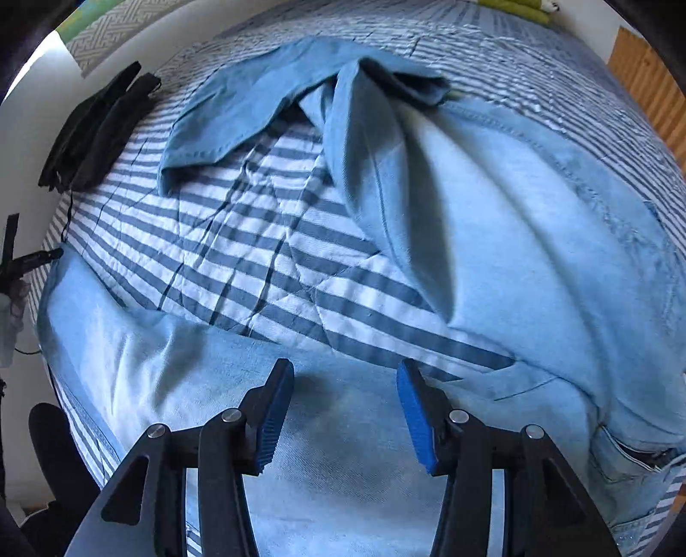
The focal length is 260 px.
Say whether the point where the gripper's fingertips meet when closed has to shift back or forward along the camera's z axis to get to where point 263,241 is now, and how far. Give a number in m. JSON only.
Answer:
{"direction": "forward", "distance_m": 0.044}

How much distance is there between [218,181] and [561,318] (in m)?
0.271

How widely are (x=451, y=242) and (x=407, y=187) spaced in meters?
0.039

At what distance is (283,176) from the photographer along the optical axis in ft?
0.611

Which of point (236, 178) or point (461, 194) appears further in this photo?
point (236, 178)

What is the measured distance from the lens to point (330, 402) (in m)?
0.116

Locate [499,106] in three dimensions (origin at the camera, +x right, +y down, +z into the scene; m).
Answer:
(0.135, -0.162, 0.156)

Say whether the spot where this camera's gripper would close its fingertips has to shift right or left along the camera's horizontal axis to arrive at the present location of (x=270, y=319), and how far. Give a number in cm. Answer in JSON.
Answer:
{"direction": "left", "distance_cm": 4.5}

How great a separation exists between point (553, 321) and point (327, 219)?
0.149m

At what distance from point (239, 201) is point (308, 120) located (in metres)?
0.096

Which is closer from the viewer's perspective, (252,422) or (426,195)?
(252,422)

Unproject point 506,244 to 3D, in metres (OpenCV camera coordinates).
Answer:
(0.087, -0.026, 0.120)

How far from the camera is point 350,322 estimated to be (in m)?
0.146

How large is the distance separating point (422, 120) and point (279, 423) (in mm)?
186

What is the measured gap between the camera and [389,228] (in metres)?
0.137

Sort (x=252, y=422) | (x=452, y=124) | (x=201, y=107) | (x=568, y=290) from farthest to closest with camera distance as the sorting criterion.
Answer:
(x=201, y=107) > (x=452, y=124) > (x=568, y=290) > (x=252, y=422)

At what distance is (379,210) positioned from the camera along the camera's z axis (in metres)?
0.139

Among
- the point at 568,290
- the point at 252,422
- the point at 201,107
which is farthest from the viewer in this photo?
the point at 201,107

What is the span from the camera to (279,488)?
0.096 meters

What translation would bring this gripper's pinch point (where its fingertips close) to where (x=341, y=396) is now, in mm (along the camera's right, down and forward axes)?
(-2, 12, -12)

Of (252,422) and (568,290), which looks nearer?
(252,422)

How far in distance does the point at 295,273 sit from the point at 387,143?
9.5cm

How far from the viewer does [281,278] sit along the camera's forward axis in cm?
16.2

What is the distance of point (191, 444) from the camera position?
6.4cm

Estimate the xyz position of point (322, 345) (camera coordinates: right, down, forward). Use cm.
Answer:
(-1.1, 2.9, 14.6)

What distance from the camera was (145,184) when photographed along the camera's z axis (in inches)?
9.55

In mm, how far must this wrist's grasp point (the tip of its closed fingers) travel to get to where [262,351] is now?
46
